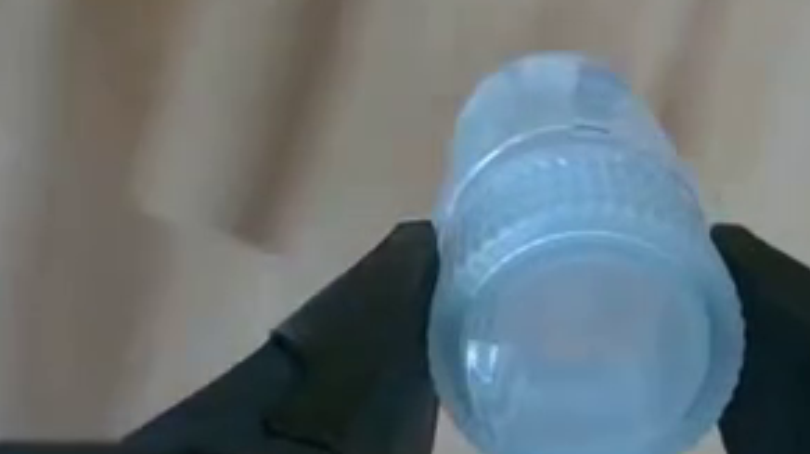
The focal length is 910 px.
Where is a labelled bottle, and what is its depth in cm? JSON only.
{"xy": [588, 332], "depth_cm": 8.7}
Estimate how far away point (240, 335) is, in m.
0.26
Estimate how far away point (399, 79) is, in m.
0.26
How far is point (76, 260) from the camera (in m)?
0.26
